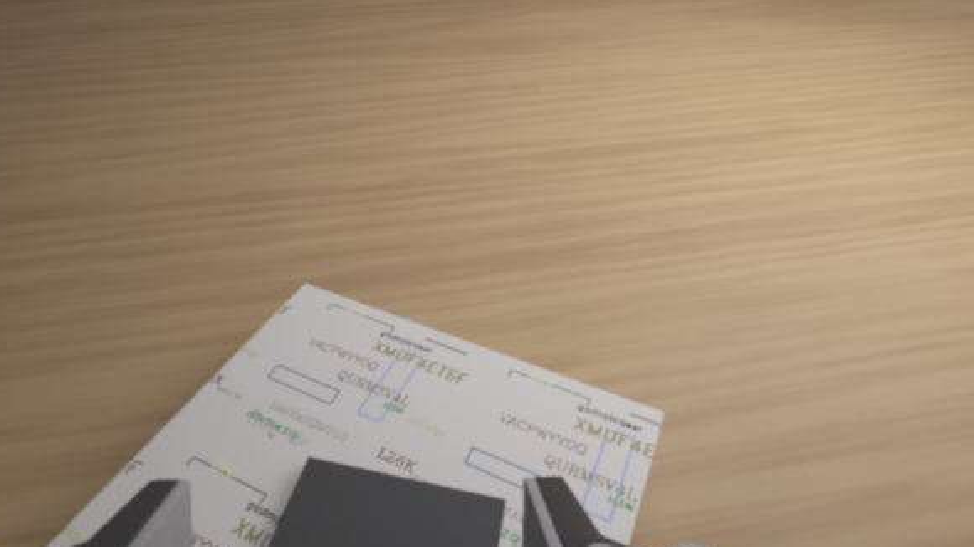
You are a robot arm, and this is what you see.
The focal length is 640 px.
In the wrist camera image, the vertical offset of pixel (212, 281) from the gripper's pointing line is 0.9 in up.
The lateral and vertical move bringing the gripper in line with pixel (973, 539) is 8.0 in to the right and 1.9 in down.
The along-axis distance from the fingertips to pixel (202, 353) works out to 6.0 in.
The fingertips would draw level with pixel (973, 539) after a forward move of 2.6 in.
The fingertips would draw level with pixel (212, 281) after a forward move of 7.6 in.
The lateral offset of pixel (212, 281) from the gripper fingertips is 3.6 in to the left.
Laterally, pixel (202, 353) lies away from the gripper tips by 3.3 in to the left.
